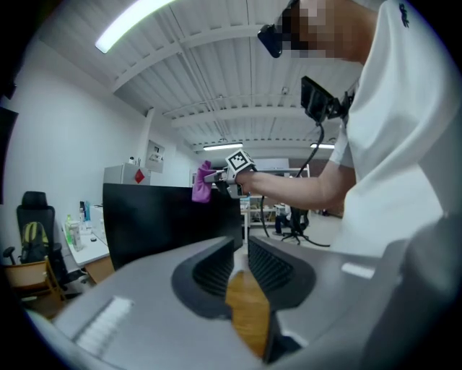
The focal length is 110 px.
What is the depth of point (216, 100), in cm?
168.2
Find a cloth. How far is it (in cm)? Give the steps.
Location: (201, 187)
Opposite edges: (199, 202), (207, 160)
Span in pixels = √((207 − 199)² + (202 − 160)²) = 43 px
Actual span ≈ 16.0 cm
Distance from the camera = focal length × actual span ÷ span in pixels = 110 × 16.0 ÷ 43 = 40.9 cm
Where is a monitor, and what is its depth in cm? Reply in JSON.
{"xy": [167, 216], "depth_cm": 29.3}
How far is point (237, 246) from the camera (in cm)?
55.1
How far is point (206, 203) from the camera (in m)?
0.42
